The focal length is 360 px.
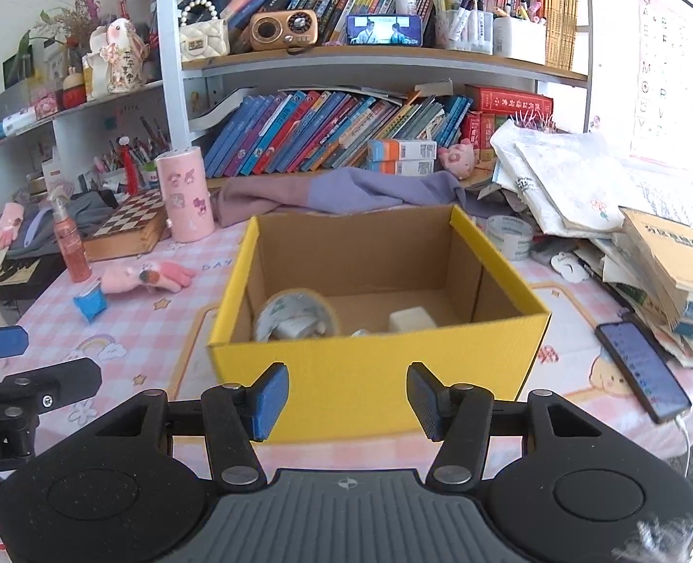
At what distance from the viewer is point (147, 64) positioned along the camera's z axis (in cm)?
64.4

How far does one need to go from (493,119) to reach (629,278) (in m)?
0.537

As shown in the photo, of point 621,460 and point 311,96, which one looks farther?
point 311,96

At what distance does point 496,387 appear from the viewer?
10.41 inches

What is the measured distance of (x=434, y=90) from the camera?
0.763m

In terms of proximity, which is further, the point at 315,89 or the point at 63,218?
the point at 315,89

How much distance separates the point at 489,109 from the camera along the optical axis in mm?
748

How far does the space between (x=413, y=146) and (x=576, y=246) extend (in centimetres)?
39.4

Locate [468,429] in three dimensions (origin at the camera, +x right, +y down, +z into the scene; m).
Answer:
(0.028, 0.033, 0.074)

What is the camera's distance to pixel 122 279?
44.0 cm

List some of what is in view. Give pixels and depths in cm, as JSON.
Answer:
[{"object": "small blue packet", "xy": [90, 304], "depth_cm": 41.0}, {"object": "tape roll", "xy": [295, 316], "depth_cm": 36.6}, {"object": "yellow cardboard box", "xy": [454, 350], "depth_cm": 23.4}, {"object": "white block", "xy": [413, 321], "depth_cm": 36.5}, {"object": "pink glove", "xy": [150, 275], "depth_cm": 44.1}, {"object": "phone", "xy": [643, 372], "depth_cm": 29.7}]

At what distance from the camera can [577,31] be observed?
576 millimetres

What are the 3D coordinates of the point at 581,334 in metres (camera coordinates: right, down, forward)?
(0.291, 0.065, 0.374)

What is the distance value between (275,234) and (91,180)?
0.826 m

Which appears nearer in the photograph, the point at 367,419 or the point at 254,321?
the point at 367,419

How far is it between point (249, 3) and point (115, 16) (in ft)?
1.509

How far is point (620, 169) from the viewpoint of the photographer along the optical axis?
0.595 m

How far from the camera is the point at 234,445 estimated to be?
65 mm
